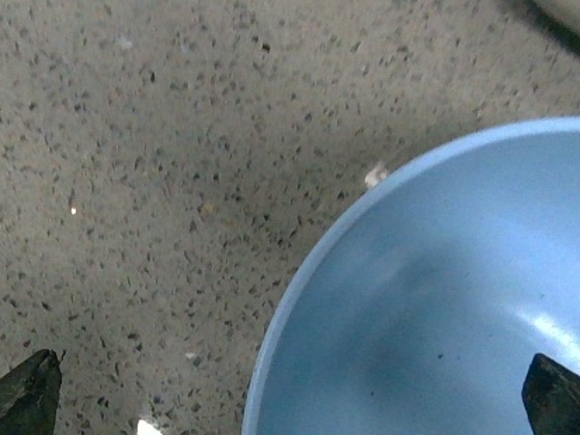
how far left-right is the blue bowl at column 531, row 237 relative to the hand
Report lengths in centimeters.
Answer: My estimate is 6.3cm to the right.
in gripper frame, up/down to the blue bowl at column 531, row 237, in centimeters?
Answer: 0.5cm up in the tool frame.
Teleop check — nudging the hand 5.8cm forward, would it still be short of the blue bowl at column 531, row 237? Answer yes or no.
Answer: No
